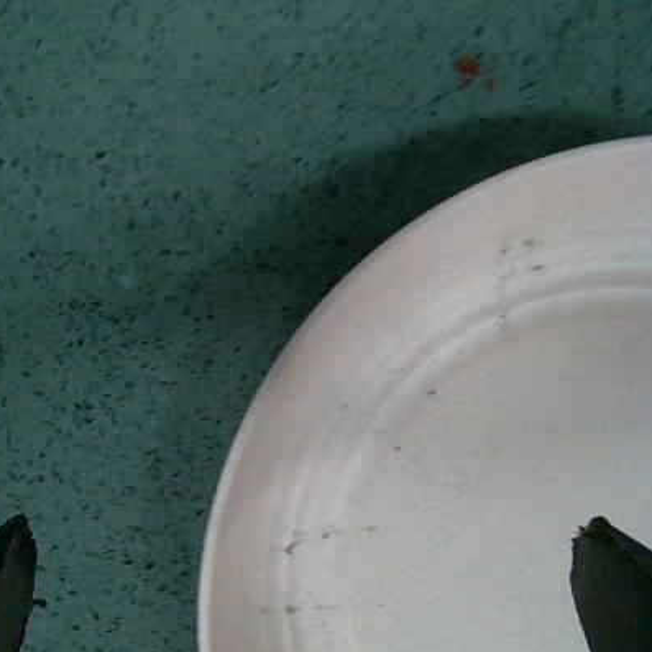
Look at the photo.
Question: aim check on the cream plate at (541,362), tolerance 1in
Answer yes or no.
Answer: No

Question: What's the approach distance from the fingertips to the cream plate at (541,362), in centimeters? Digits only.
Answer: 8.4

